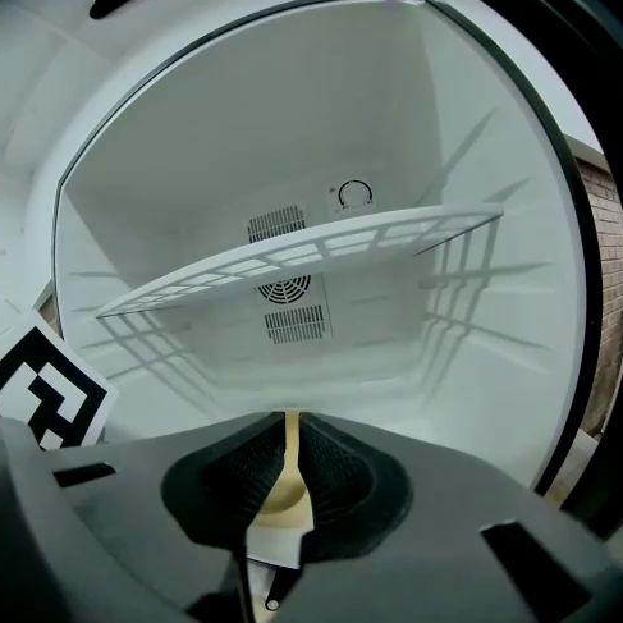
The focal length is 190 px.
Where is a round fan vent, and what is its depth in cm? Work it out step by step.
Location: (285, 292)
Endpoints: (265, 296), (309, 286)
Apparent size = √((309 - 265)² + (296 - 286)²) = 45 px
True size ≈ 6.8 cm
Depth = focal length × true size / apparent size = 190 × 6.8 / 45 = 28.7 cm
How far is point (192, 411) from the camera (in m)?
0.290
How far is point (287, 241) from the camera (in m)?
0.102
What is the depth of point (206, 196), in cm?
25.5
